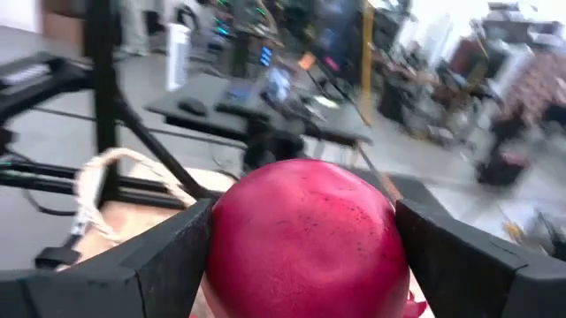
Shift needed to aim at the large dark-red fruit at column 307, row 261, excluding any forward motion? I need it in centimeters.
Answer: Left 0.3 cm and down 0.1 cm
